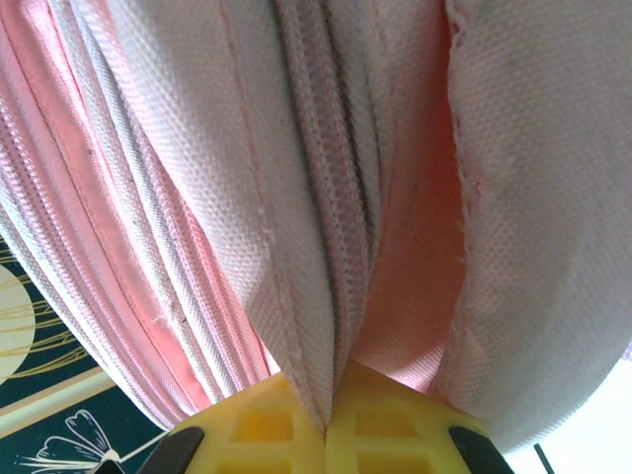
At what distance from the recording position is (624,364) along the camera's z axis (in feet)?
0.403

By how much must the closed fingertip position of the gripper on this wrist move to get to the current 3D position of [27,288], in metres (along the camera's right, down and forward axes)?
(-0.512, 0.050, 0.588)

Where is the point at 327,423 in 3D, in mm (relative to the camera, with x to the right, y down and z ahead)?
(2, 30, 64)

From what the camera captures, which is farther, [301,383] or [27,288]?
[27,288]

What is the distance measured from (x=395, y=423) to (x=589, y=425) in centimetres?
11.9

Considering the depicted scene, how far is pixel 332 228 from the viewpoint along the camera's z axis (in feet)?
0.227

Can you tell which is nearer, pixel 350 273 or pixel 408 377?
pixel 350 273

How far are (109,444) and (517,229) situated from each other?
78.1 centimetres

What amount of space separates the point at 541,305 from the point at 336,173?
0.043m

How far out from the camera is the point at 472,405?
0.076m

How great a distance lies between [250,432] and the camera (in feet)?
0.220

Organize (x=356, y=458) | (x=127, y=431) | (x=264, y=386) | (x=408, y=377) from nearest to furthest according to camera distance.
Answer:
1. (x=356, y=458)
2. (x=264, y=386)
3. (x=408, y=377)
4. (x=127, y=431)

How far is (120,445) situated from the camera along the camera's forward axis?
2.151 ft

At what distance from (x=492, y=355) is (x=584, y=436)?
11.2 cm

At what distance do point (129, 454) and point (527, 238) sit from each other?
0.779m

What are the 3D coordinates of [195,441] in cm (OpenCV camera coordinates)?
(-1.9, 3.1, 6.1)

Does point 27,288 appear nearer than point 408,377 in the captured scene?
No

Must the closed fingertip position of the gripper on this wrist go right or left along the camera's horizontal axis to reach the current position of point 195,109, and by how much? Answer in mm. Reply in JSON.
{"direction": "left", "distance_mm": 20}

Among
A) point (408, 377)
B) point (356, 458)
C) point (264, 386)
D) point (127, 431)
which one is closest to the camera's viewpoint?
point (356, 458)

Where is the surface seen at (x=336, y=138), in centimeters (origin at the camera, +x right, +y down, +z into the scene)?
(0.3, -1.7, 6.5)

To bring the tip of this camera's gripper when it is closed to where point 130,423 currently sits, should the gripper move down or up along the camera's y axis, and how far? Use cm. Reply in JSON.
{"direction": "down", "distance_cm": 28.1}

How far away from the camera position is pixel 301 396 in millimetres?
72

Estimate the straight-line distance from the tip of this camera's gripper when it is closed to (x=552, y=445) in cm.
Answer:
12.6

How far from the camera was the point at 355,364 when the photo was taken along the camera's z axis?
0.086 metres

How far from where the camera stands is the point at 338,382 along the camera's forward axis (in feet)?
0.251

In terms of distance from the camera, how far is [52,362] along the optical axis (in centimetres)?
66.1
